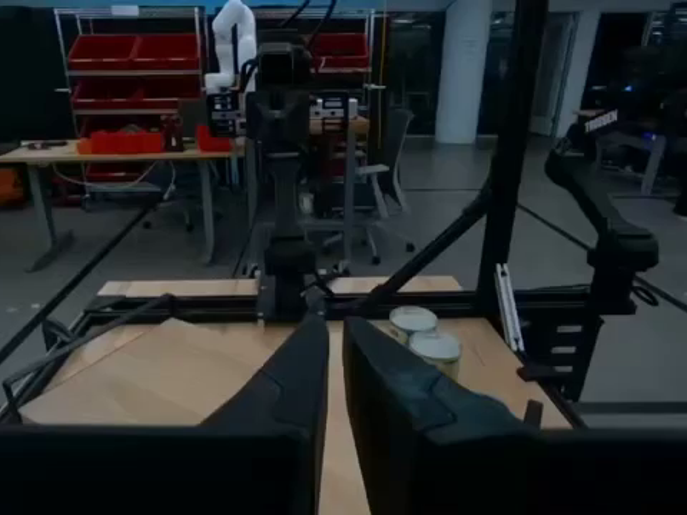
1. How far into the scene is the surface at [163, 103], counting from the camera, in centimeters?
350.2 centimeters
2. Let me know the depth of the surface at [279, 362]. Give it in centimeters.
7.9 centimeters
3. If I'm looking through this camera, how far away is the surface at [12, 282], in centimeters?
275.3 centimeters
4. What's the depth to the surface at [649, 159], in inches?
197.3 inches
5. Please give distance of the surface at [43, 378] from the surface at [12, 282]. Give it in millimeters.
2706 millimeters
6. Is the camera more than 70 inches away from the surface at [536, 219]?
Yes
